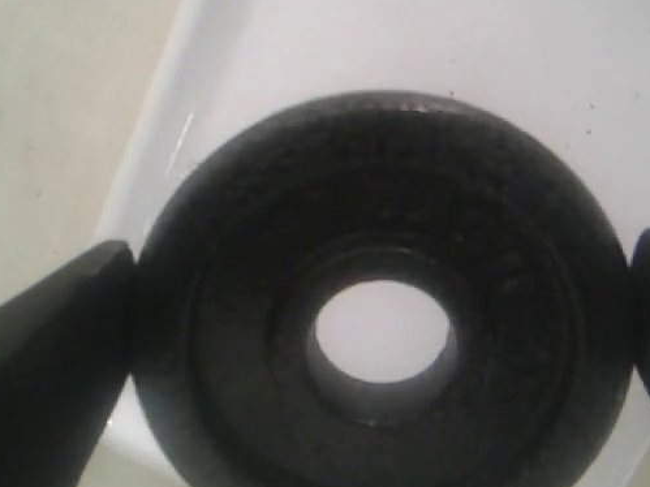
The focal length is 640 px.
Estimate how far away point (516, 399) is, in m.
0.105
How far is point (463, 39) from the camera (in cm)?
22.0
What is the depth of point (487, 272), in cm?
10.4
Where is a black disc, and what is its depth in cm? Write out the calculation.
Location: (418, 190)
Endpoints: (140, 299), (631, 299)
Size in the image = 631 - 140 = 491 px
Real size ~ 8.0 cm
Distance from the camera = focal length * real size / size in the image = 640 * 8.0 / 491 = 10.4 cm
